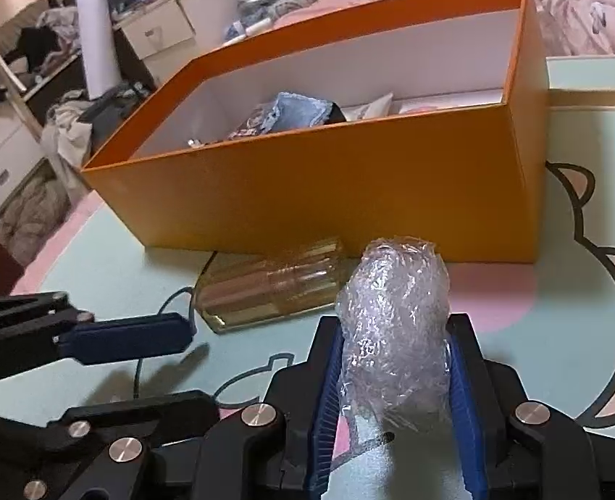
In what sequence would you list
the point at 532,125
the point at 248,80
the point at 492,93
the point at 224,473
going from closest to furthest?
the point at 224,473, the point at 532,125, the point at 492,93, the point at 248,80

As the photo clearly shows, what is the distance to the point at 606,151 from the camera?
158 millimetres

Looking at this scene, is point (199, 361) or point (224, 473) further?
point (199, 361)

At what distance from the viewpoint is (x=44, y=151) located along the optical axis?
178.6 cm

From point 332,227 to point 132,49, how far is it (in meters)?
1.82

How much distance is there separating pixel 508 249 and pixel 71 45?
2.33 m

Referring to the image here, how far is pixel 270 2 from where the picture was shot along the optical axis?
1.46 metres

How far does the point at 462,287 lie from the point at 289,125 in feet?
0.38

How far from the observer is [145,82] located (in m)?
1.75

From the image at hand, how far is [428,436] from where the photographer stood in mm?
122

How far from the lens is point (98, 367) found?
0.22 m

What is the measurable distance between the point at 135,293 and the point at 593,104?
0.899ft

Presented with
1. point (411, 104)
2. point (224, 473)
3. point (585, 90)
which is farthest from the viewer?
point (411, 104)

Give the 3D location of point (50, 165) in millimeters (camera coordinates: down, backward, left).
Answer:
(-364, -1861, 1257)

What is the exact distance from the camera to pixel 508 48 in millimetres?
197

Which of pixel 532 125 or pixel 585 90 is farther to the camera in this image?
pixel 585 90

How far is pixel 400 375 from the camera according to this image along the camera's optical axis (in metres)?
0.10

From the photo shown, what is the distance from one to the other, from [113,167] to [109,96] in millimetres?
1727

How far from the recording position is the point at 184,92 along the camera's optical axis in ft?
0.99

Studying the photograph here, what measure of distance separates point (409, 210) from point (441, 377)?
0.218 feet

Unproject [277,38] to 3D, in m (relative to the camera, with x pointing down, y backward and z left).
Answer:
(-0.132, -0.259, 0.023)

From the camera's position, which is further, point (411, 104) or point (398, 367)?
point (411, 104)

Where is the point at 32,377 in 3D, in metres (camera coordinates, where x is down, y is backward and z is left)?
(0.087, -0.251, 0.189)
